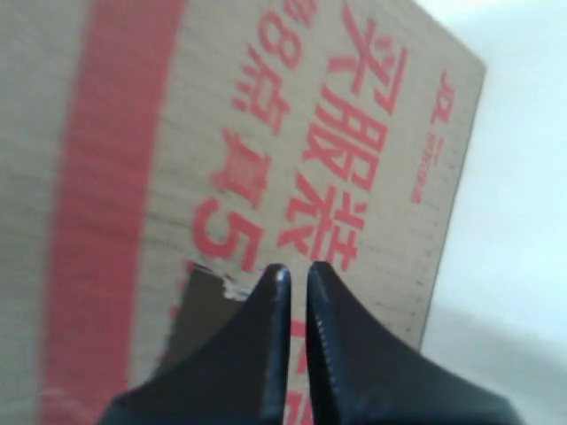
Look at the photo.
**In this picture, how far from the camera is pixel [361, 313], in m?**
0.089 metres or so.

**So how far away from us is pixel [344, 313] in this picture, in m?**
I'd say 0.088 metres.

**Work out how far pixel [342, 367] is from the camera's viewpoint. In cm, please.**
6.7 centimetres or so.

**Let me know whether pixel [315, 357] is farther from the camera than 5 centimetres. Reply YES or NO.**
YES

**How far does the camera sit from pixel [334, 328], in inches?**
I'd say 3.2 inches.

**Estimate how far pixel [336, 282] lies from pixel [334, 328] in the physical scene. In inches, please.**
Looks like 0.9 inches.

